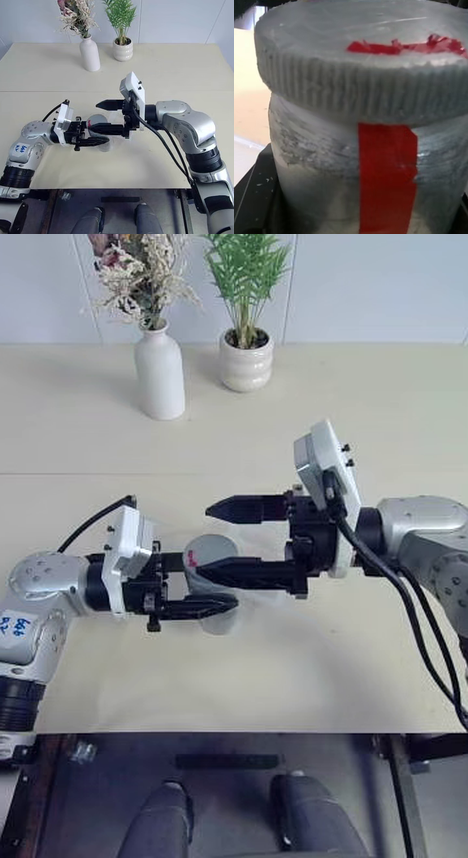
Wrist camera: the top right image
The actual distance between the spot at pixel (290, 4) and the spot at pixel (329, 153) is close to 4 cm.
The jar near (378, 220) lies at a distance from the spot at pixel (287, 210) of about 2 cm.
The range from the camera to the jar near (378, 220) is 6 cm.
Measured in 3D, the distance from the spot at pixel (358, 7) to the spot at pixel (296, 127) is 3 cm.
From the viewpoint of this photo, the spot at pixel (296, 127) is 5 cm away.
